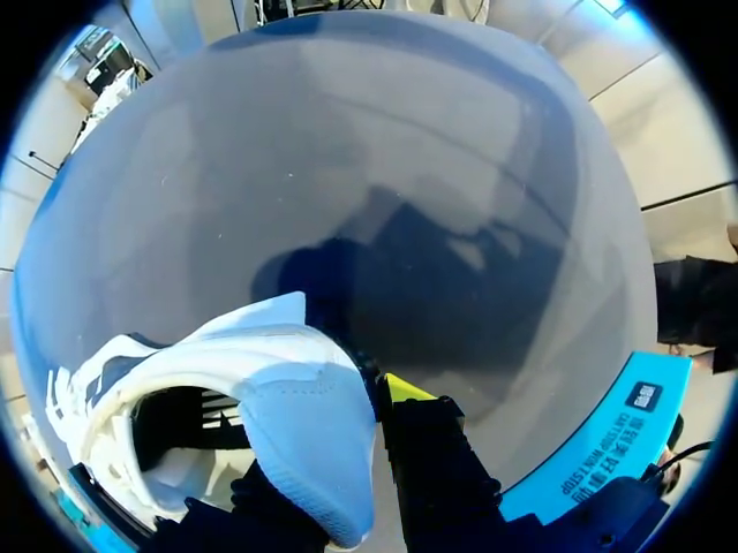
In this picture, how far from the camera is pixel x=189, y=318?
13.6 centimetres
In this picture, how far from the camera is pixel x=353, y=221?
15.6 centimetres
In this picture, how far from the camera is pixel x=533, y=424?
16.7 centimetres
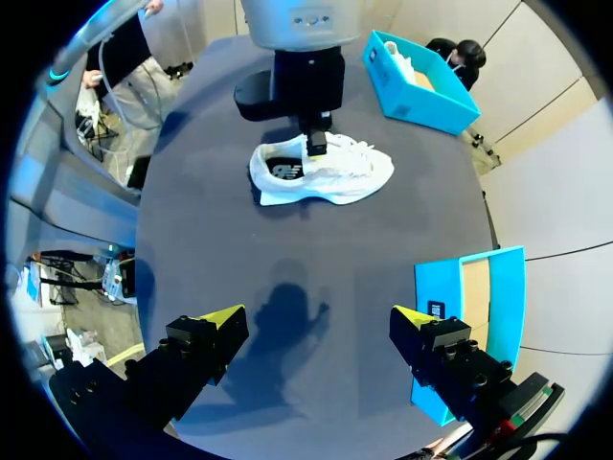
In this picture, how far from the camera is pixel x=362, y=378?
35.0 centimetres
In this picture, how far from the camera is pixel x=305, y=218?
39.5 centimetres
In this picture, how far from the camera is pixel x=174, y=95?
41.0 centimetres
